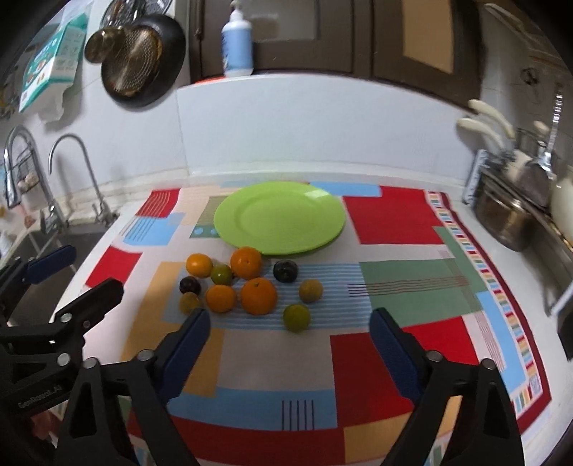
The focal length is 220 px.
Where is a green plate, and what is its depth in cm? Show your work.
Location: (273, 217)
Edge pixels: (214, 218), (345, 218)
Apparent span = 345 − 214 = 131 px
True span ≈ 21.8 cm
Depth = focal length × true span ÷ apparent span = 220 × 21.8 ÷ 131 = 36.6 cm
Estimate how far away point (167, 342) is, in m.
0.074
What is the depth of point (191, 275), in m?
0.284
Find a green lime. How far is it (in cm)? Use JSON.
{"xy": [297, 314], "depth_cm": 21.7}
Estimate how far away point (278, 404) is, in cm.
16.4
